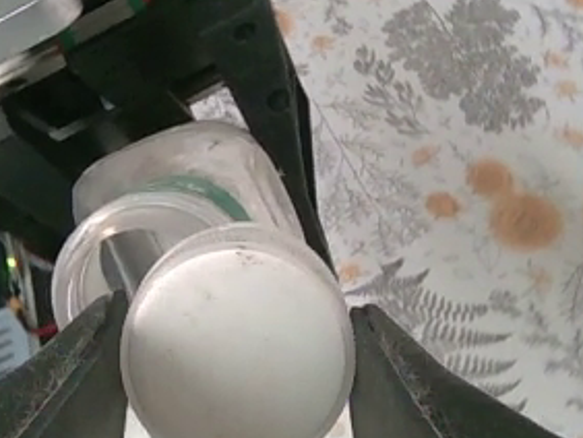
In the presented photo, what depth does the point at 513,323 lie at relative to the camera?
514mm

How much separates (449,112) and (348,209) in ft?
0.364

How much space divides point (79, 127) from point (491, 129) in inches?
15.66

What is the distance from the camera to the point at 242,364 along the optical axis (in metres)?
0.132

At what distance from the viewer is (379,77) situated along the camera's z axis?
64.4 centimetres

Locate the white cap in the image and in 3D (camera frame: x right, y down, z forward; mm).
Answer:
(238,348), at (-9, 21, 131)

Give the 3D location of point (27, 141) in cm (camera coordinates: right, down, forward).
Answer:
(-7.8, -2.3, 23.6)

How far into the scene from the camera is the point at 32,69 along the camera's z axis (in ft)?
0.785

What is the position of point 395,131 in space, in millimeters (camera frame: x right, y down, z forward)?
(77, -66, 613)

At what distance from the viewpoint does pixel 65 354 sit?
11.1cm

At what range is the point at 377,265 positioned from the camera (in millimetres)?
553

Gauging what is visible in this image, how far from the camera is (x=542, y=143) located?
1.914ft

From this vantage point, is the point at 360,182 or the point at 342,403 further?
the point at 360,182

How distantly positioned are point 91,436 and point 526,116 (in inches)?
21.18

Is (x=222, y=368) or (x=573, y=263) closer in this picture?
(x=222, y=368)

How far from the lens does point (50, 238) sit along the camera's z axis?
10.62 inches

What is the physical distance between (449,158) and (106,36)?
0.397m

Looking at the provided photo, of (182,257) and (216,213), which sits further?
(216,213)
